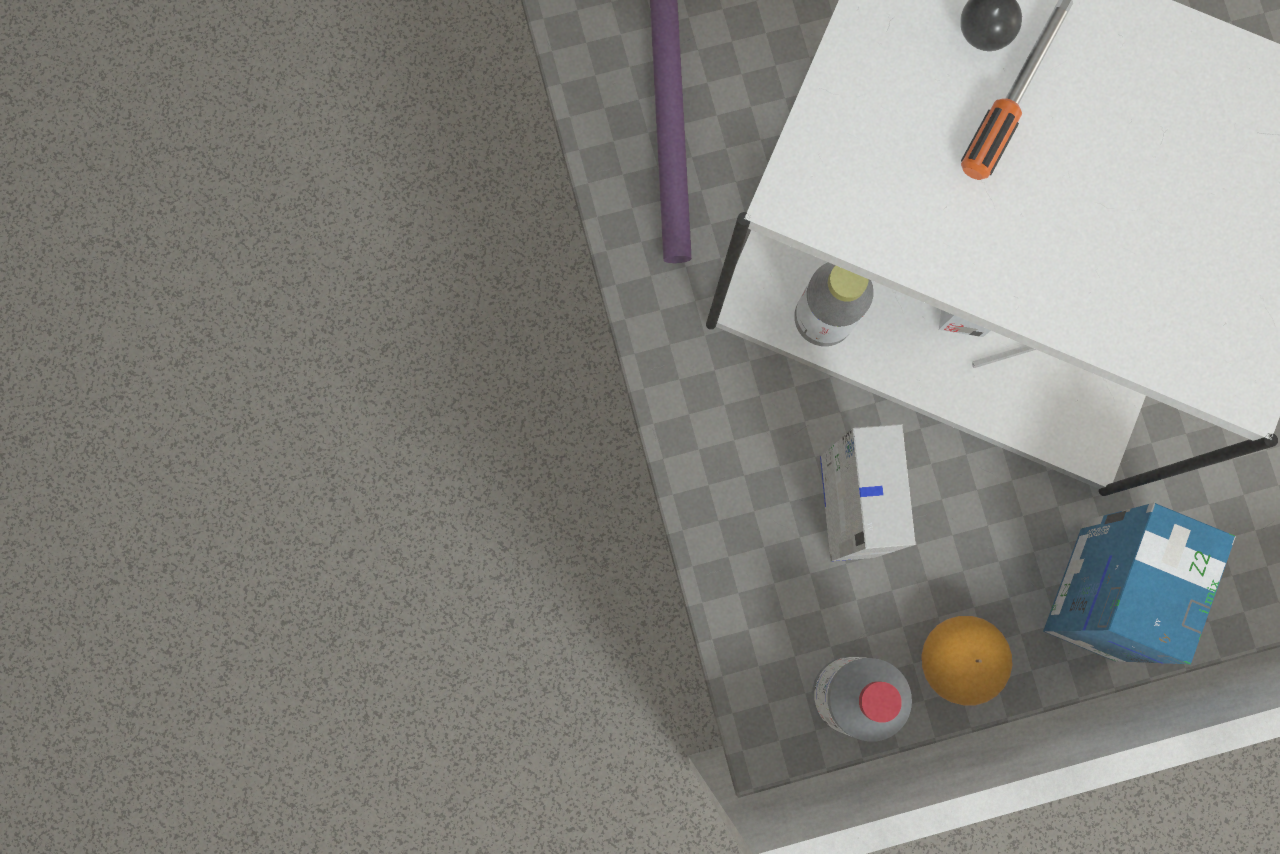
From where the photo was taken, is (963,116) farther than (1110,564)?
No

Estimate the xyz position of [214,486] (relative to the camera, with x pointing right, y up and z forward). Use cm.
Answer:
(-57.9, -8.1, 194.8)

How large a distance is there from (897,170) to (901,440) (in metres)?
0.22

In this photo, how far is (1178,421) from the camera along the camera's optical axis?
1.25m

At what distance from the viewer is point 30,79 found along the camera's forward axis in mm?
2028

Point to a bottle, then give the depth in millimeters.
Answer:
(832, 305), 1137 millimeters

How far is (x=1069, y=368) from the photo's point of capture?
1243 mm

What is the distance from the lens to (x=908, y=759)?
129.6cm

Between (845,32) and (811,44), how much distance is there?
346mm

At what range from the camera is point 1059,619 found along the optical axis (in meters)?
1.19

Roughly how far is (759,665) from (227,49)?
1304mm

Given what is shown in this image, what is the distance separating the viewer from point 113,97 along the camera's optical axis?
2026 millimetres

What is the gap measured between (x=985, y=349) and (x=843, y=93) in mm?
365

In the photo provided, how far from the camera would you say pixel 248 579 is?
193.0cm

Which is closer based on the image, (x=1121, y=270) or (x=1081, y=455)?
(x=1121, y=270)

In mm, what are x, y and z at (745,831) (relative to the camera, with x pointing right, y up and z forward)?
(84, -321, 1137)

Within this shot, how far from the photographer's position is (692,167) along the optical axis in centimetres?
128.1

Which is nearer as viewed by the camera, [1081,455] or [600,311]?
[1081,455]
